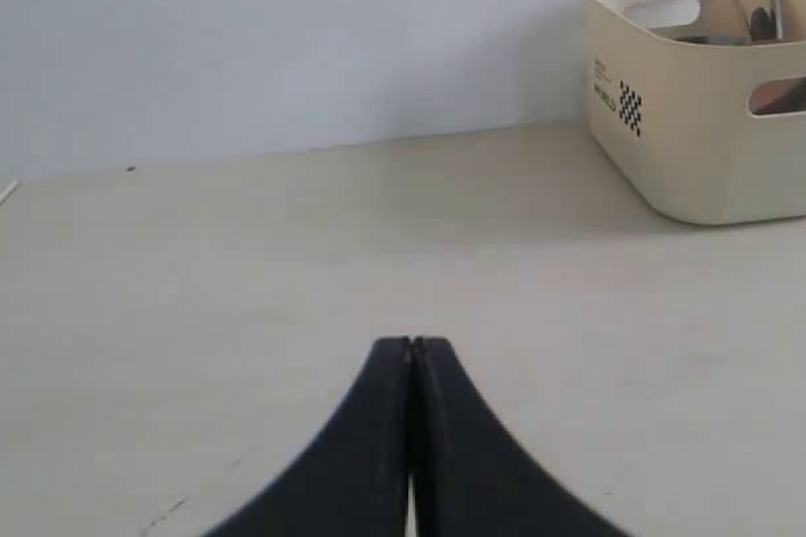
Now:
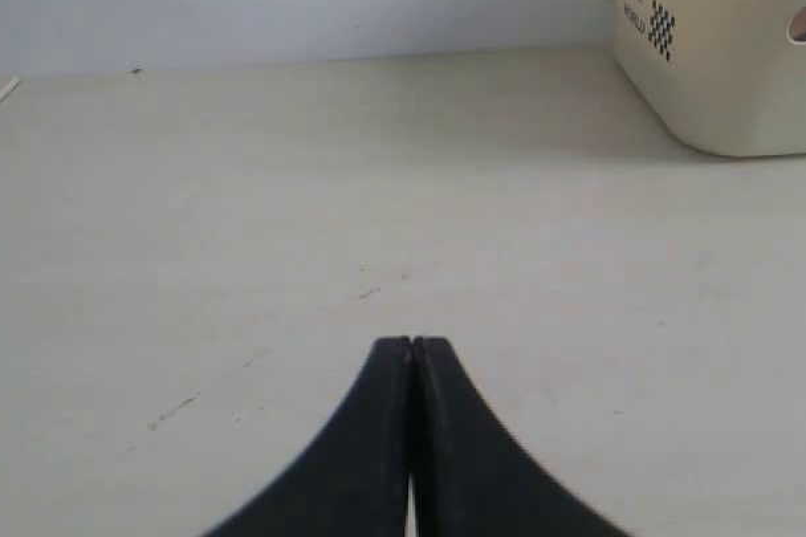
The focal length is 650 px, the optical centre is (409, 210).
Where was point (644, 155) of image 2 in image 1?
[625, 228]
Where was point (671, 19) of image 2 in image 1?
[638, 98]
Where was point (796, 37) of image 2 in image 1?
[755, 111]
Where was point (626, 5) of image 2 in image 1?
[596, 86]
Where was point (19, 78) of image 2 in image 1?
[17, 181]
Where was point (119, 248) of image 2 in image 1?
[112, 347]
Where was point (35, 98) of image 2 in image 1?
[32, 200]
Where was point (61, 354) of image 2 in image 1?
[53, 460]
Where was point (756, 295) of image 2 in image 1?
[742, 364]
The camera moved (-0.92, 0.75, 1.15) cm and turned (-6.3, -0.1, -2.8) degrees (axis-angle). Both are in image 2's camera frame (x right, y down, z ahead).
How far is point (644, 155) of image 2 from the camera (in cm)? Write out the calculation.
Same point in image 1: (625, 228)
Lens distortion: small
Without the rotation = (625, 228) rotated by (6.3, 0.1, 2.8) degrees = (627, 167)
Parallax in x = 627 - 644 = -17 px
Pixels from centre = 627 - 409 = 218 px
Depth = (focal length * move right - pixels from centre * move ahead) / parallax = (650 * (-0.92) - 218 * 1.15) / (-17) = (-598 - 250.7) / (-17) = -848.7 / (-17) = 49.9 cm
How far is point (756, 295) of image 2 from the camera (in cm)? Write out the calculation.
Same point in image 1: (742, 364)
Lens distortion: small
Without the rotation = (742, 364) rotated by (6.3, 0.1, 2.8) degrees = (730, 306)
Parallax in x = 730 - 756 = -26 px
Pixels from centre = 730 - 409 = 321 px
Depth = (focal length * move right - pixels from centre * move ahead) / parallax = (650 * (-0.92) - 321 * 1.15) / (-26) = (-598 - 369.15) / (-26) = -967.15 / (-26) = 37.2 cm
